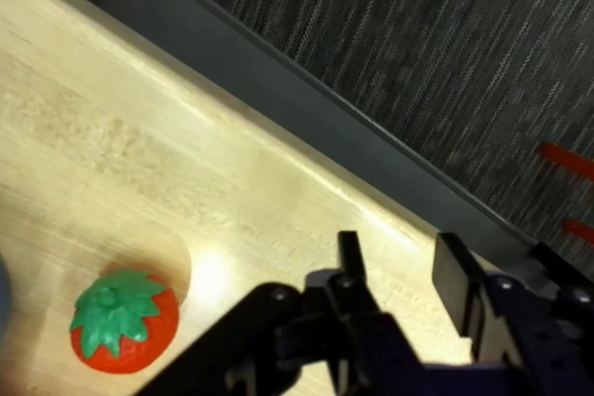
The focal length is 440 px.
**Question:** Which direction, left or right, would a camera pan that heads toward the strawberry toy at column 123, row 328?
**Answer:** Left

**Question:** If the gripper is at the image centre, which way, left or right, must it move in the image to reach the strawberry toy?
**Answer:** Left

